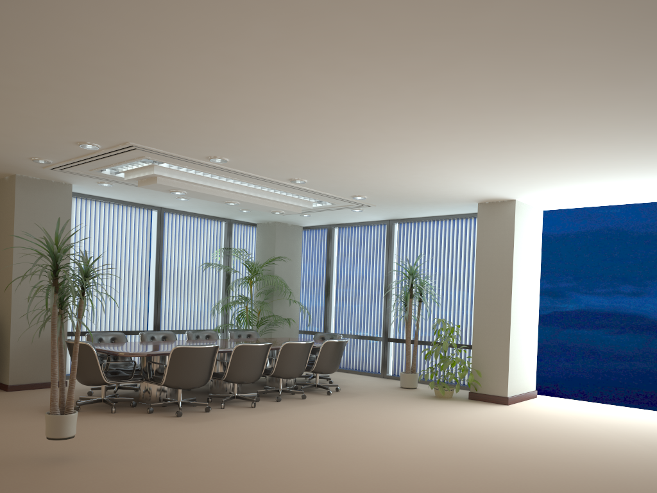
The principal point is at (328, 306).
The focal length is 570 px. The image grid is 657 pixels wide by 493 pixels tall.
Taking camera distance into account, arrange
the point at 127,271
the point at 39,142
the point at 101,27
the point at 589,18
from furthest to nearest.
the point at 127,271 > the point at 39,142 > the point at 101,27 > the point at 589,18

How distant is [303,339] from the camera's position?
998 cm

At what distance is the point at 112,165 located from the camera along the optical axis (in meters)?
7.09

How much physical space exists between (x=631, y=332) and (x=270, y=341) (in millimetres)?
28352

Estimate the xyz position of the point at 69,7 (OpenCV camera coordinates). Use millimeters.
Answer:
(-1468, -1696, 3208)

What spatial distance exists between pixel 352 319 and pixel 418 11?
871 cm

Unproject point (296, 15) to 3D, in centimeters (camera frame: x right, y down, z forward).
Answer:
(-18, -165, 320)

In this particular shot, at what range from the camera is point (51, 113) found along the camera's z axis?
515cm

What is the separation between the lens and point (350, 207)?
9472 mm

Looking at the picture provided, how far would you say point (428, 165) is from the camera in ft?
21.4

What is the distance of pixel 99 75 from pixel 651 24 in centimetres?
365

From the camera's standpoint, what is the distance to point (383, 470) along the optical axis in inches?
192

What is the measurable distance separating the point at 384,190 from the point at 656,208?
28.7 m

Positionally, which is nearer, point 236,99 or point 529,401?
point 236,99

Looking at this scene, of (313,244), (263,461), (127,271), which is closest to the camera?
(263,461)

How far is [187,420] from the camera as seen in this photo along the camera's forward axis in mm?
6540

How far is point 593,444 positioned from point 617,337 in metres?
28.7

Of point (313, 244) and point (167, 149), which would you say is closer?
point (167, 149)

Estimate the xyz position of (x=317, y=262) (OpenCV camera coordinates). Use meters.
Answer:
(-0.23, -0.96, 12.26)

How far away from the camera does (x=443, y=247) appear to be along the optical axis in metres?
10.3

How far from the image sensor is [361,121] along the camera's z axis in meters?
5.03

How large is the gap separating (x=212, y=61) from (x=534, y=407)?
6.63m
